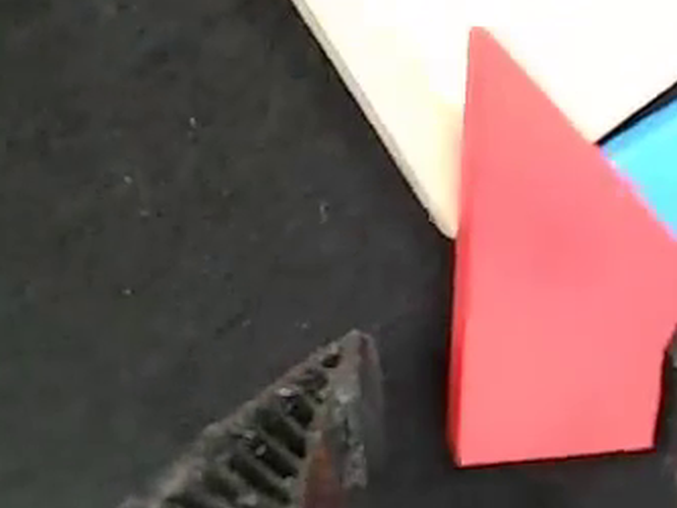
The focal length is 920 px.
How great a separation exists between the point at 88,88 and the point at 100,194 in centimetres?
1.5

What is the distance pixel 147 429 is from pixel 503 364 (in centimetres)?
5.5

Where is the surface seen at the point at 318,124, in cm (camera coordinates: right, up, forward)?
(-0.3, 2.0, 14.3)

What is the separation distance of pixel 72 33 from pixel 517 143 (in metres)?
0.066

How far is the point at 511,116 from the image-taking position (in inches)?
5.37

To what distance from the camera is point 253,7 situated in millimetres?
139

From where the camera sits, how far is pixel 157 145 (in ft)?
0.458

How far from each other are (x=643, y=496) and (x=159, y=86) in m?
0.109

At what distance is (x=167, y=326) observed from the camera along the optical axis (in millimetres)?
144

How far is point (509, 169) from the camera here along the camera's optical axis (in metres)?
0.138

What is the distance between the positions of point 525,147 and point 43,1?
71 millimetres

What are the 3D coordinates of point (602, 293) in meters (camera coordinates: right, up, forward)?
(0.042, -0.006, 0.144)

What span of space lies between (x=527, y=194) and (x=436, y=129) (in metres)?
0.018

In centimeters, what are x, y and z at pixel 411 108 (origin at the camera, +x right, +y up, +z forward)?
(1.1, 2.2, 14.2)

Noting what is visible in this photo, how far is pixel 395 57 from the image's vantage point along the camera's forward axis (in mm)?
140

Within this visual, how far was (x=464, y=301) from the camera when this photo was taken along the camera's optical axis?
0.142m

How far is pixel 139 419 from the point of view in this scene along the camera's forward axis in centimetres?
14.5

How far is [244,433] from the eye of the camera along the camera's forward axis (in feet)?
0.355
